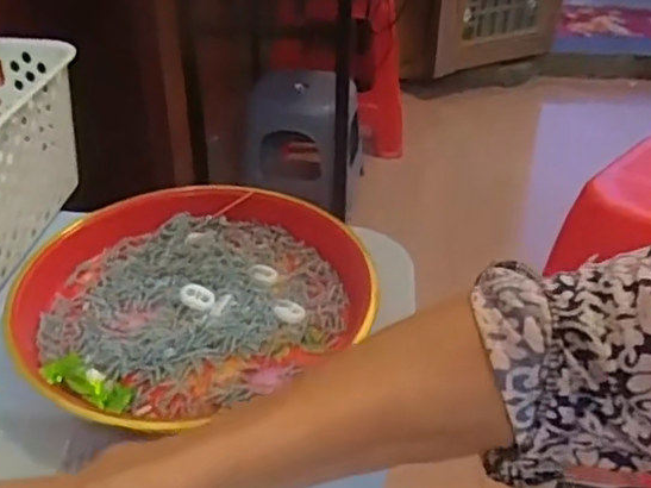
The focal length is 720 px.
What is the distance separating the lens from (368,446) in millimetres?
292

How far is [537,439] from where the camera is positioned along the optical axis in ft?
1.007

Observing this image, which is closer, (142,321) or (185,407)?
(185,407)

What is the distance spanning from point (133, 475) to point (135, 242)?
28.1 cm

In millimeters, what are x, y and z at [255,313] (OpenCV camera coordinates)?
(-44, 43, 445)

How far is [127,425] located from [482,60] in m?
2.589

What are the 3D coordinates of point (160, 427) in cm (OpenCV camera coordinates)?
(-8.3, 9.2, 35.7)

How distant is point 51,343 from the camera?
433 mm

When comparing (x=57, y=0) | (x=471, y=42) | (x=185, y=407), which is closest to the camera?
(x=185, y=407)

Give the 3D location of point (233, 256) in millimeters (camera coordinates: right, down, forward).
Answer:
(-63, 9, 493)

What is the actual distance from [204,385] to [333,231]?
14.4 cm

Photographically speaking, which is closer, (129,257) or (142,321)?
(142,321)

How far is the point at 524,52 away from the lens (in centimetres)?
278.5

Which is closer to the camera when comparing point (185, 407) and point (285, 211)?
point (185, 407)

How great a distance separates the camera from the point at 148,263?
486 millimetres

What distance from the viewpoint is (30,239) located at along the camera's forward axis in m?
0.514

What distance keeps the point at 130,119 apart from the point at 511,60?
5.079ft

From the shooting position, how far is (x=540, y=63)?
2742 millimetres

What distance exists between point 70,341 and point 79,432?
0.238 feet

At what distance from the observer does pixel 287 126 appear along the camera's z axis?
1.882 meters

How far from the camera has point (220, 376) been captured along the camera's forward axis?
16.22 inches

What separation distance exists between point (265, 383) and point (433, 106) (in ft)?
7.905

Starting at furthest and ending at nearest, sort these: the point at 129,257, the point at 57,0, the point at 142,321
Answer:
the point at 57,0, the point at 129,257, the point at 142,321
